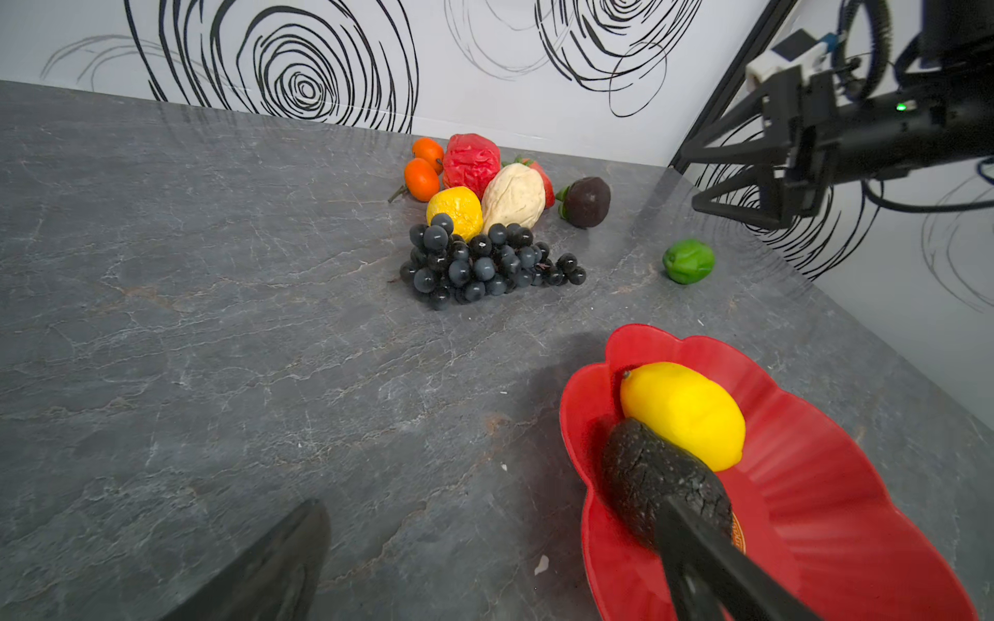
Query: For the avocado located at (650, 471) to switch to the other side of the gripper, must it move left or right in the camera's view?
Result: left
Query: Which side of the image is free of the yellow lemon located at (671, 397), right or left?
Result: left
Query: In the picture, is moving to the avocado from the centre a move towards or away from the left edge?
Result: away from
